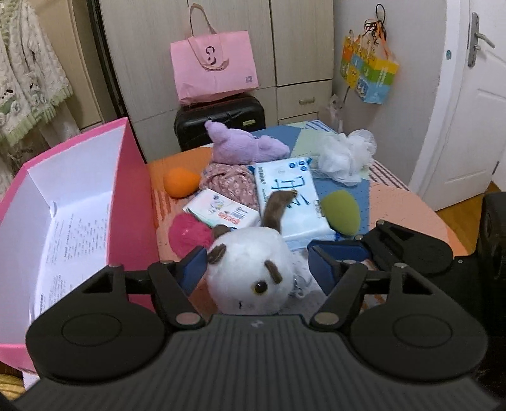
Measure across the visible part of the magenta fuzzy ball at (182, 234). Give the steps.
Physical size: about 4.0 cm
Edge pixels: (168, 240), (207, 225)
Apparent size = sqrt((207 - 168)^2 + (240 - 225)^2) = 42 px
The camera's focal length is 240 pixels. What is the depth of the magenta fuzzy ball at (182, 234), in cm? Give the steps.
Depth = focal length * physical size / apparent size = 240 * 4.0 / 42 = 22.9 cm
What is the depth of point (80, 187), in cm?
29.7
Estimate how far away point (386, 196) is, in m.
0.281
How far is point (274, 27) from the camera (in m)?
0.848
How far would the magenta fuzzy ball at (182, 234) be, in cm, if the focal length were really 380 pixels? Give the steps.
Depth = focal length * physical size / apparent size = 380 * 4.0 / 42 = 36.2 cm
